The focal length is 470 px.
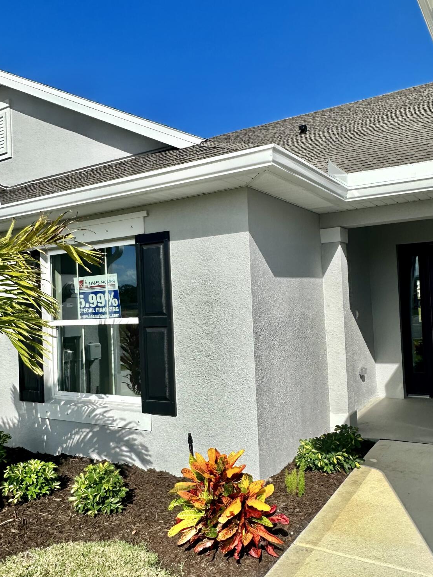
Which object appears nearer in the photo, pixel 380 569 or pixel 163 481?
pixel 380 569

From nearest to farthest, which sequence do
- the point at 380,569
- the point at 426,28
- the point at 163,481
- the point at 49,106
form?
the point at 426,28, the point at 380,569, the point at 163,481, the point at 49,106

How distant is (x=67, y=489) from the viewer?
16.3 feet

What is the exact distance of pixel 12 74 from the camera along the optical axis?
7707mm

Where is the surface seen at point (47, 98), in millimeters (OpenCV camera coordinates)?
(-2633, -2964, 7412)

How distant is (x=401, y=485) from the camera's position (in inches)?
181

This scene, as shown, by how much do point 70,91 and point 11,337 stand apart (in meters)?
4.56

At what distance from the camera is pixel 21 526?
430cm

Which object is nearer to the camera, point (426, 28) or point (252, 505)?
point (426, 28)

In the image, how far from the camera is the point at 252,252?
4690 mm

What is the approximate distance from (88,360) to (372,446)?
3696 millimetres

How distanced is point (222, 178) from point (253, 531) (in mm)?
2971

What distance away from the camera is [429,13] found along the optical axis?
2.20m

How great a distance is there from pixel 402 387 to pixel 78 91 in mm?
7011

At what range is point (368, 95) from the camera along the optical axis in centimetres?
957

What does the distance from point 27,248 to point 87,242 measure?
134cm

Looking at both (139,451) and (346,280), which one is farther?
(346,280)

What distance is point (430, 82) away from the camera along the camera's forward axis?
341 inches

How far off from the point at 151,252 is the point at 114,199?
69cm

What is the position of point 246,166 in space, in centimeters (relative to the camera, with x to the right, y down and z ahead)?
(27, -108, 414)

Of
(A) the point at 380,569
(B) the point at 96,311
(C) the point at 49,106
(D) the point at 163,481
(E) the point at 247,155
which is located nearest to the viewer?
(A) the point at 380,569

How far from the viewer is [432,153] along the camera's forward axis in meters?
5.48

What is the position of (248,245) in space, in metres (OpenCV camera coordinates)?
(0.32, -0.43, 4.64)
